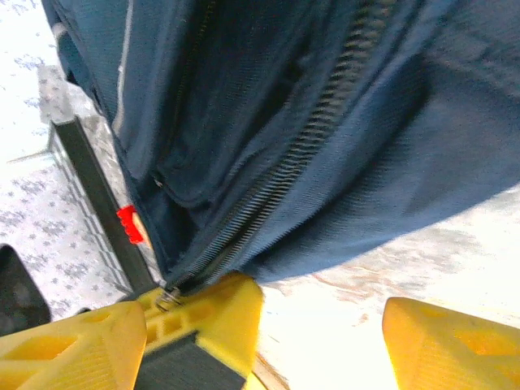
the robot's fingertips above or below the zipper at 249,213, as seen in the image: below
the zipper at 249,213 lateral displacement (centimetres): left 0.5
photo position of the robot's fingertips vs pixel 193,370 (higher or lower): higher
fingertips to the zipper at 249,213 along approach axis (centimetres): 2.0
